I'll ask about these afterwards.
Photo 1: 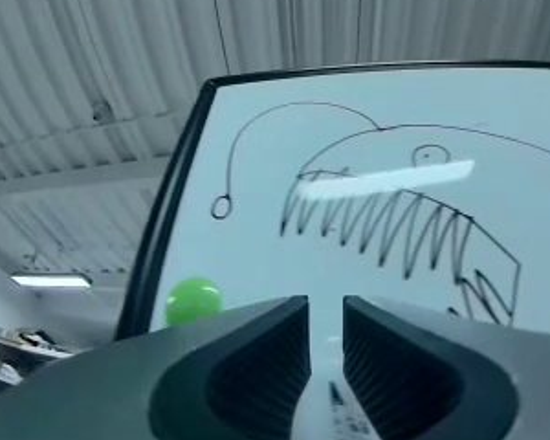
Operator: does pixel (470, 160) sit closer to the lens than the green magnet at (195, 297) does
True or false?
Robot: False
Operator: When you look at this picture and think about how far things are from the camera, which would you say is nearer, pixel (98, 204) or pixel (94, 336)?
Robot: Pixel (98, 204) is closest.
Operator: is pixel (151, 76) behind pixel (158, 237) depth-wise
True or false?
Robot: True
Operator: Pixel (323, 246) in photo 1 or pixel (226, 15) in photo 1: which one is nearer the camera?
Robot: pixel (323, 246) in photo 1
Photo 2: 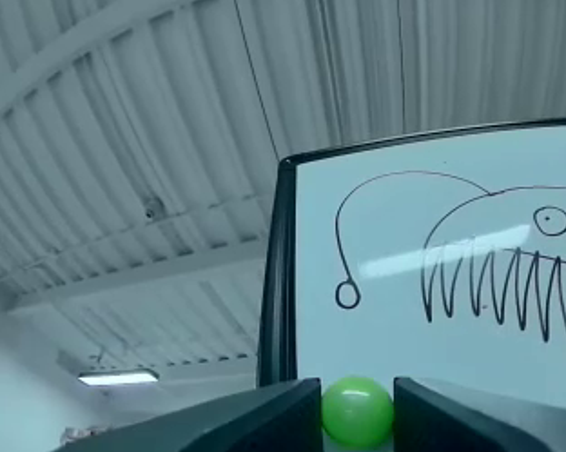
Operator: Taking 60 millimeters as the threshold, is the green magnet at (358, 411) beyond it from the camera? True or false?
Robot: True
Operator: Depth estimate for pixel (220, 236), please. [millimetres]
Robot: I'd say 1949 millimeters.
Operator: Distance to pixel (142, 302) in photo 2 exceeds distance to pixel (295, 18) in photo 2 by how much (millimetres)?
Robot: Roughly 1247 millimeters.
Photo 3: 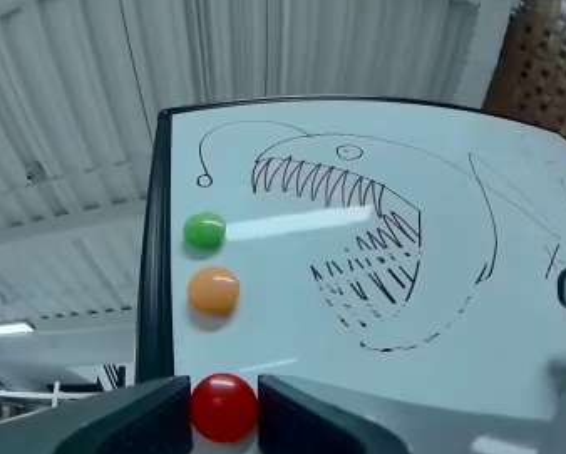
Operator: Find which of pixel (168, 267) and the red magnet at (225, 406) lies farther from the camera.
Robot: I'd go with pixel (168, 267).
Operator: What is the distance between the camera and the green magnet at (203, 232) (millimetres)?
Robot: The camera is 161 millimeters from the green magnet at (203, 232).
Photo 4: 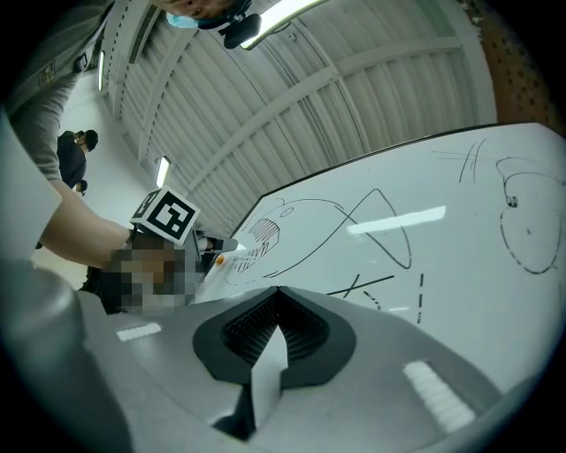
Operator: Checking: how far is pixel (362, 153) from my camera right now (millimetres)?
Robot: Roughly 1232 millimeters.
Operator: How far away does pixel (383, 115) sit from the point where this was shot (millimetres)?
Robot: Maybe 897 millimeters.
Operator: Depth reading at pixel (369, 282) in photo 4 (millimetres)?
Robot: Estimated at 111 millimeters.
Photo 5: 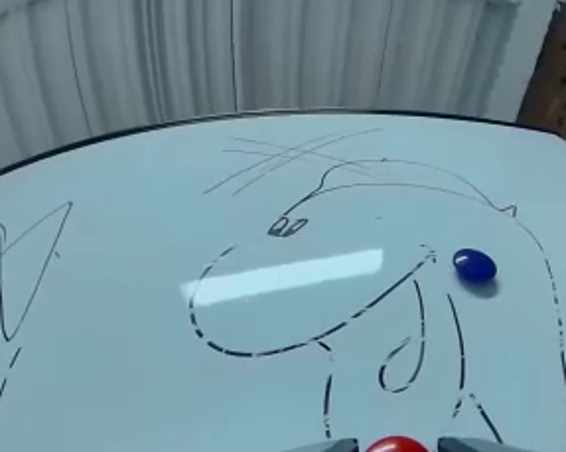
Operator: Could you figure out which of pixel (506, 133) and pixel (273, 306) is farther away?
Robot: My answer is pixel (506, 133).
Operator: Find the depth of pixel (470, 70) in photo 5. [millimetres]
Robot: Estimated at 1491 millimeters.
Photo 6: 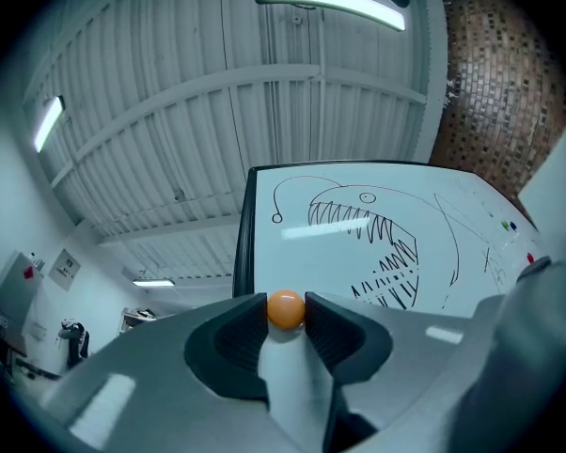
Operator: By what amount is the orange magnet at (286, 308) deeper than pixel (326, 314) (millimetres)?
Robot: 31 millimeters.
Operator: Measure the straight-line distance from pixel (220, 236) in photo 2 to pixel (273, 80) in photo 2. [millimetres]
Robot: approx 1082 millimeters
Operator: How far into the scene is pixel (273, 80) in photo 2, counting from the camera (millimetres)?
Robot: Looks like 1319 millimeters.
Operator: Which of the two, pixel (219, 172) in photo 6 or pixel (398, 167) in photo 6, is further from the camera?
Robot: I think pixel (219, 172) in photo 6.
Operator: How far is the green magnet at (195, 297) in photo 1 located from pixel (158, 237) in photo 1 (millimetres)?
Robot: roughly 56 millimeters
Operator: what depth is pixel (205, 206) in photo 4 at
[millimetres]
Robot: 2911 millimeters, roughly.
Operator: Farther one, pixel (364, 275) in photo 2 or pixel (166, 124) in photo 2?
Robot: Farther: pixel (166, 124) in photo 2
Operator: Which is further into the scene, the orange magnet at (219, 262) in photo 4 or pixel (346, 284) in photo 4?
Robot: the orange magnet at (219, 262) in photo 4
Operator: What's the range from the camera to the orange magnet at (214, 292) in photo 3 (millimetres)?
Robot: Looks like 129 millimeters.
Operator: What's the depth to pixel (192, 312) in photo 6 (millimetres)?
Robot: It's 57 millimeters away.
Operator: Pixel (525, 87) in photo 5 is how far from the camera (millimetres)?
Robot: Looks like 1128 millimeters.
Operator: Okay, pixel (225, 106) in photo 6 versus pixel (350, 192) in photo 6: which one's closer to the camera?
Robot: Pixel (350, 192) in photo 6 is in front.
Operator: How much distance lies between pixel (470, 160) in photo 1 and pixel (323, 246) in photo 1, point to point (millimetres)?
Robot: Straight line: 134 millimeters.
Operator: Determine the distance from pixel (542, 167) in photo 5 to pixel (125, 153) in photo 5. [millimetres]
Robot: Around 534 millimeters, point to point.
